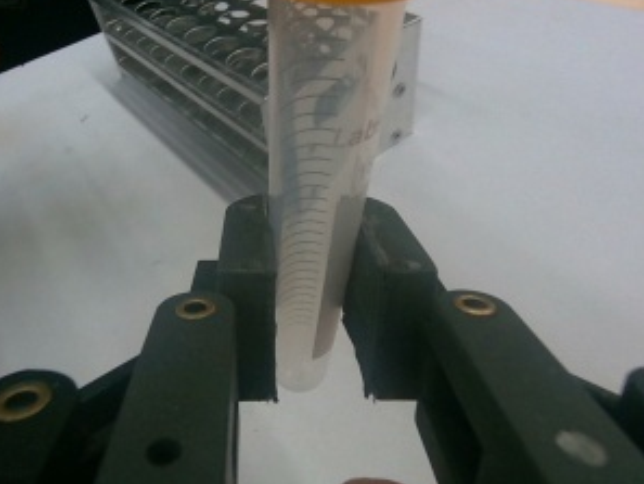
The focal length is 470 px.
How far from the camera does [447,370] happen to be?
0.233 ft

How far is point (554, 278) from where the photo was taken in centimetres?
22.2

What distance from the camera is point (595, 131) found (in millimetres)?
288

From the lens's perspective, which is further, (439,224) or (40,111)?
(40,111)

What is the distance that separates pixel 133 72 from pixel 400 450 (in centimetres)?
32.7

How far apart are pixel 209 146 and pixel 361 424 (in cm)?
20.6

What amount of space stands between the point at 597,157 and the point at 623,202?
1.42 inches

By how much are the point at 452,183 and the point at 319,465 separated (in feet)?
0.543

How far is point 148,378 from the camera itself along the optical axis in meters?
0.058

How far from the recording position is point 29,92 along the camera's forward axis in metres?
0.390

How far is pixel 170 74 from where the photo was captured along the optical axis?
29.3cm

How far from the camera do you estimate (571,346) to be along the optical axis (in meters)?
0.200

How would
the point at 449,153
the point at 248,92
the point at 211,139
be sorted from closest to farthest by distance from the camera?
1. the point at 248,92
2. the point at 449,153
3. the point at 211,139

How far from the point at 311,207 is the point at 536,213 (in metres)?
0.212

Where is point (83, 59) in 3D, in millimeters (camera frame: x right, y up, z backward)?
(-224, 171, -419)

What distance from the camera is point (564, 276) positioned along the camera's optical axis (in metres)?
0.223

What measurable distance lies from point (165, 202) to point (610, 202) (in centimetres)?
23.9

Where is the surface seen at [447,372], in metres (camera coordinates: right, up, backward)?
(0.018, -0.019, -0.071)

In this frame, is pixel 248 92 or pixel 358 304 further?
pixel 248 92

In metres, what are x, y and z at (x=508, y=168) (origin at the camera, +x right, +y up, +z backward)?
(0.103, 0.041, -0.273)

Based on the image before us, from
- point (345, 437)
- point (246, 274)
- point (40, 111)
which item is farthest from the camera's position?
point (40, 111)

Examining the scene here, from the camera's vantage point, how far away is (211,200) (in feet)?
0.909

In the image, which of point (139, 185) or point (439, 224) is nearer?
point (439, 224)
